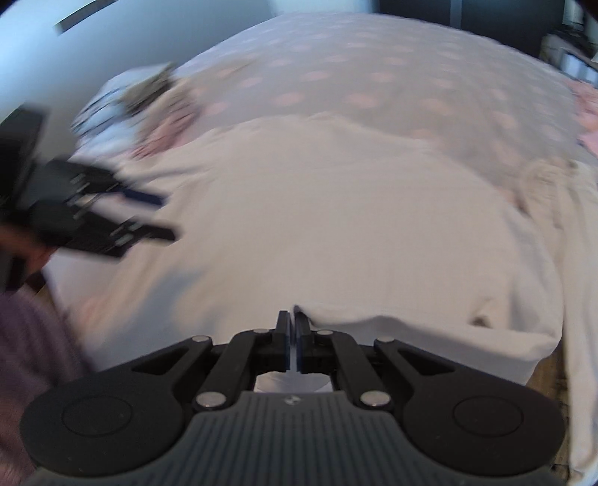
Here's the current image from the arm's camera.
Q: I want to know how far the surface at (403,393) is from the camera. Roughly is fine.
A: Roughly 6 centimeters
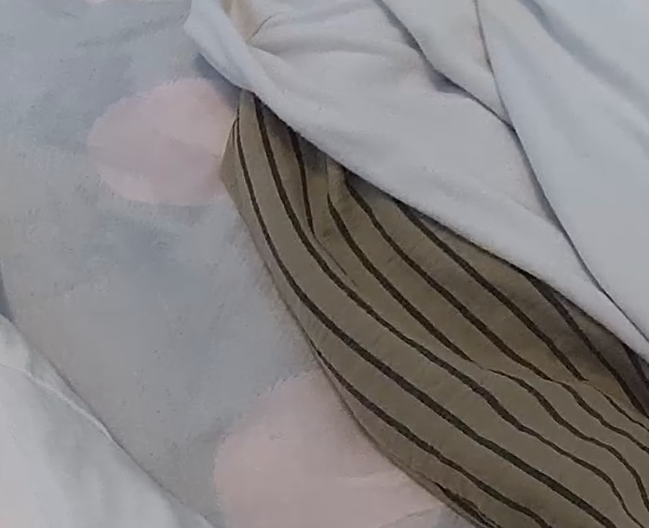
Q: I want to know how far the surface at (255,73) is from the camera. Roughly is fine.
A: Roughly 26 centimeters
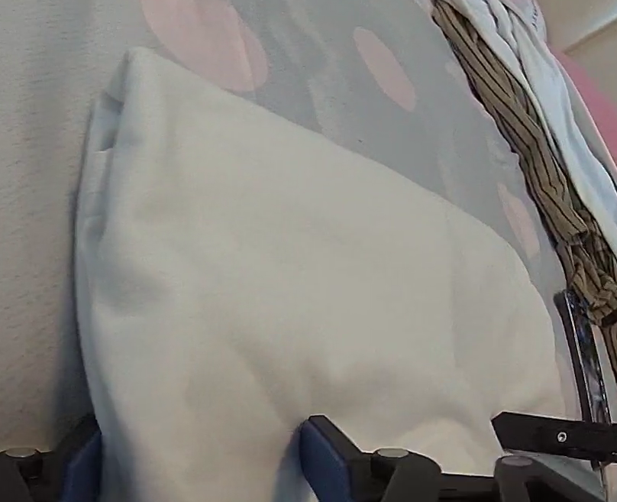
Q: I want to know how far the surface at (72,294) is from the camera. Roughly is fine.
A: Roughly 15 centimeters
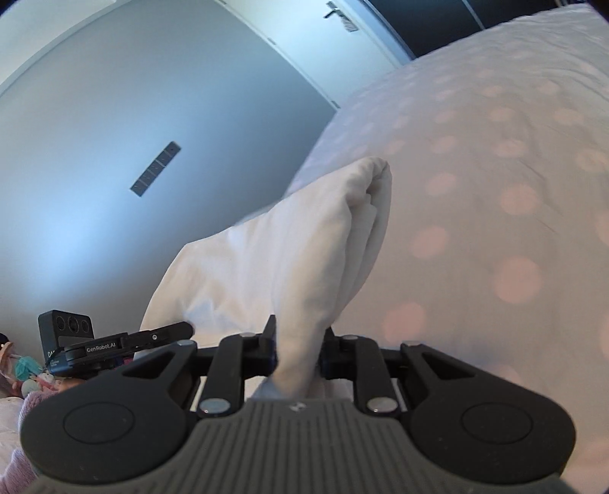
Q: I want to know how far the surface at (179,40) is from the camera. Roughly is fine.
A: Roughly 165 centimeters
